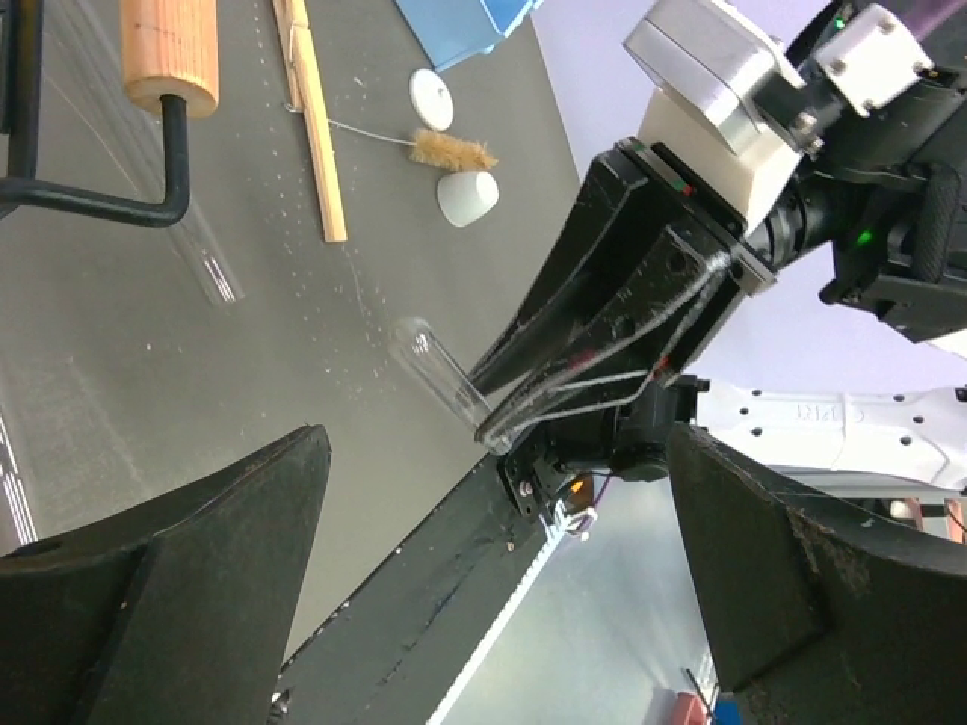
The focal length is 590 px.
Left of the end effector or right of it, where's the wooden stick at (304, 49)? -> left
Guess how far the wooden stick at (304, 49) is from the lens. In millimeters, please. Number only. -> 375
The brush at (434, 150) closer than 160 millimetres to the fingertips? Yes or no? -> no
